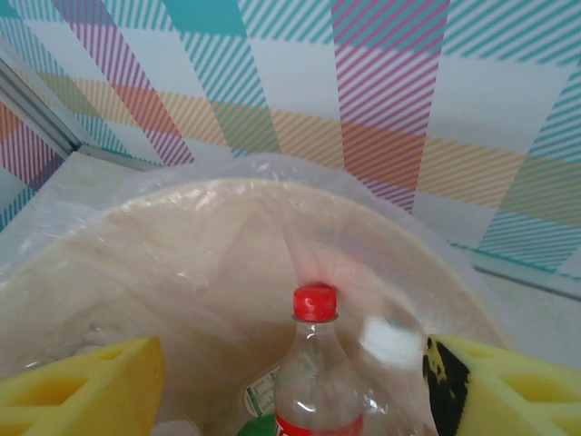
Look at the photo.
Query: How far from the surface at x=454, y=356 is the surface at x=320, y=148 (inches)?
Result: About 14.5 inches apart.
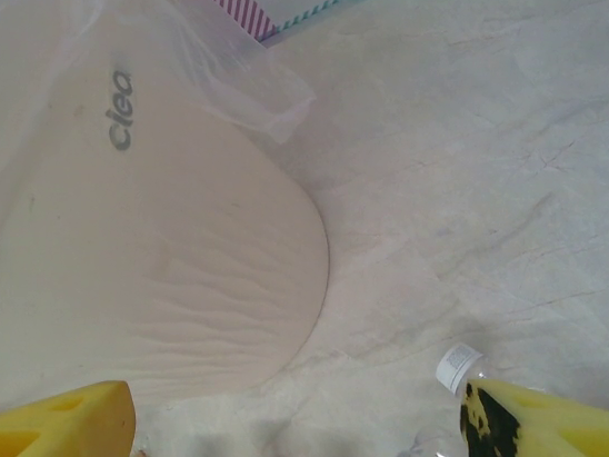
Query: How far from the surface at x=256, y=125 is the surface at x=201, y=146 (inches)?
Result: About 1.4 inches apart.
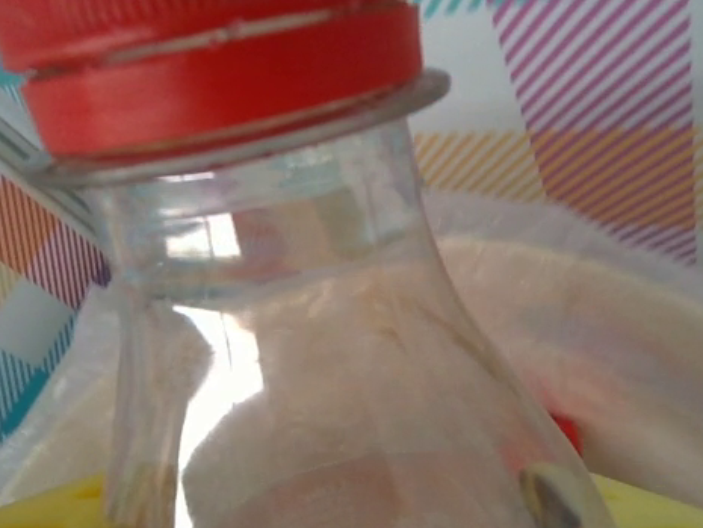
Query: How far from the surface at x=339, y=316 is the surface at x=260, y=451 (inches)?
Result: About 0.8 inches apart.
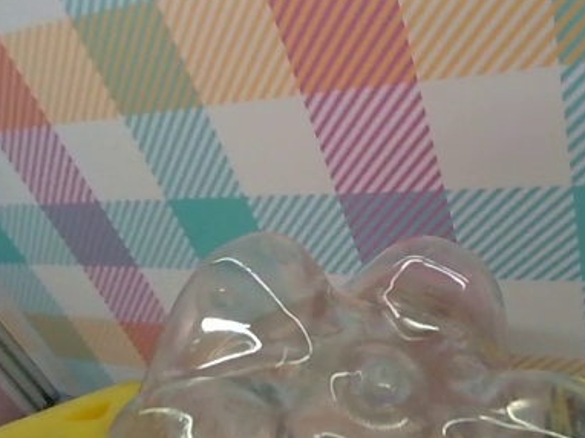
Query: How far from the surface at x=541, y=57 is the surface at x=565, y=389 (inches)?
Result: About 11.9 inches apart.
